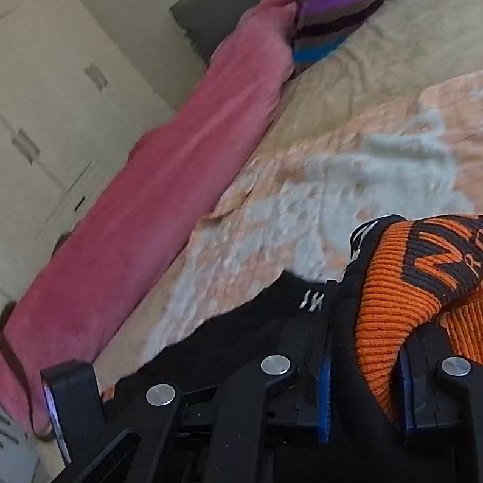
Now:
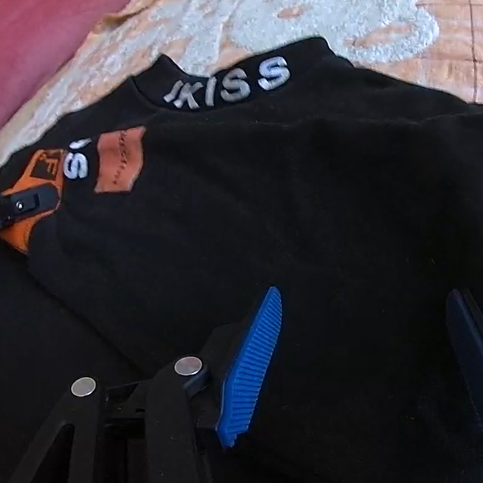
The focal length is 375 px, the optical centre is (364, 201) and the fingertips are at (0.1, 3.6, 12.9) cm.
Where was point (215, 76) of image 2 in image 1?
[332, 282]
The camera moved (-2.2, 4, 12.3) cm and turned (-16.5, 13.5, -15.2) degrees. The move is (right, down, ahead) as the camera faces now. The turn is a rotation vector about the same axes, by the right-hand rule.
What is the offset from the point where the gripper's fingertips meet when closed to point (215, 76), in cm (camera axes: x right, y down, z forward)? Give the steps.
In image 1: (332, 282)
Lens distortion: too large to triangulate
Depth ≈ 20.8 cm
Right of the camera ≈ -9.2 cm
Down from the camera ≈ -7.7 cm
From the fingertips = (right, down, depth) - fingertips = (-9.2, -7.7, 20.8) - (0.1, 3.6, 12.9) = (-9.3, -11.3, 7.9) cm
Would the fingertips close on that exact spot? no
